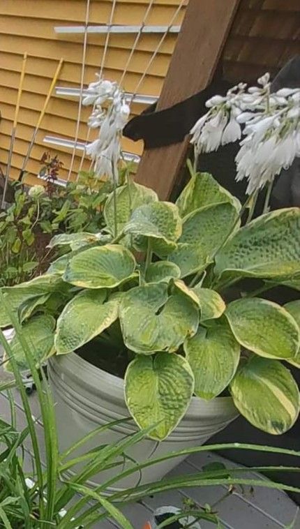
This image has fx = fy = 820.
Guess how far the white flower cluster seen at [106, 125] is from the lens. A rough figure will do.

182cm

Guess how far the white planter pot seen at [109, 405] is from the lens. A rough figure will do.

188cm

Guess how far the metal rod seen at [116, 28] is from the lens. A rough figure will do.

363cm

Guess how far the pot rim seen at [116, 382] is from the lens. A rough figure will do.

186cm

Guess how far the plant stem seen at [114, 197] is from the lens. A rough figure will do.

200cm

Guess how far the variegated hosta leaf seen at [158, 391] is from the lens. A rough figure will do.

180cm

